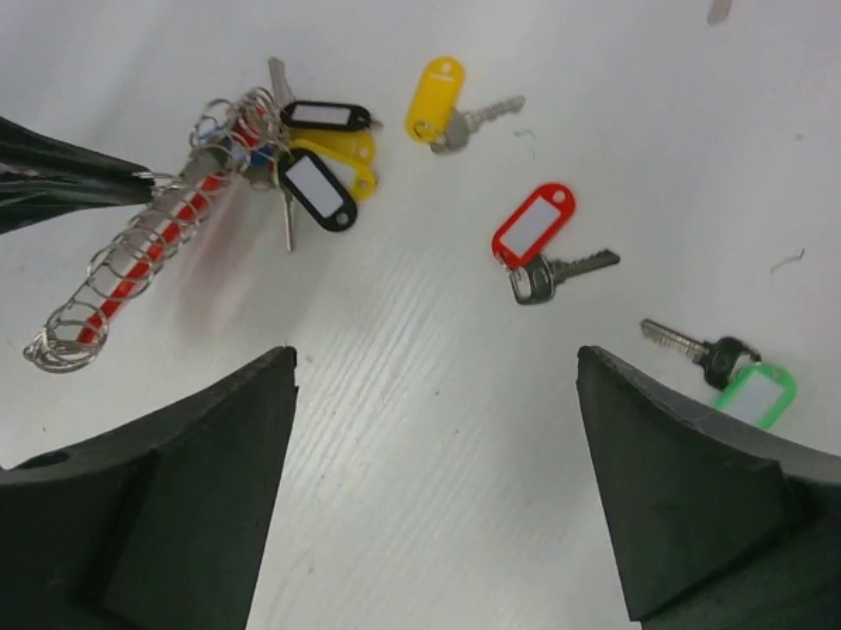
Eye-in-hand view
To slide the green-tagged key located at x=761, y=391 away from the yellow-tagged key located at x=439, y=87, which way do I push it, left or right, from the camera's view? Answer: Right.
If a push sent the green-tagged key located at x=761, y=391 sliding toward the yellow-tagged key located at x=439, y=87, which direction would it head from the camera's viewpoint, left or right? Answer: Left.
